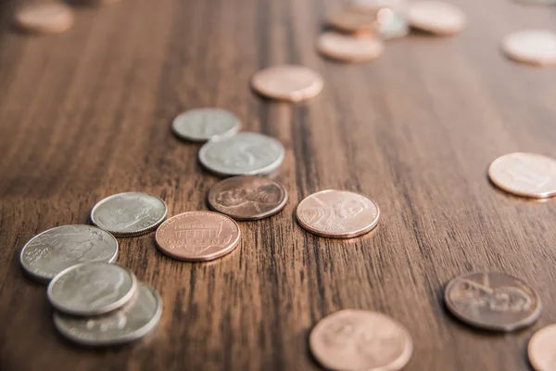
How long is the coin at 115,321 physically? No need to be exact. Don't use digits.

two centimetres

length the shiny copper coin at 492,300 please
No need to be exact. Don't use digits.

two centimetres

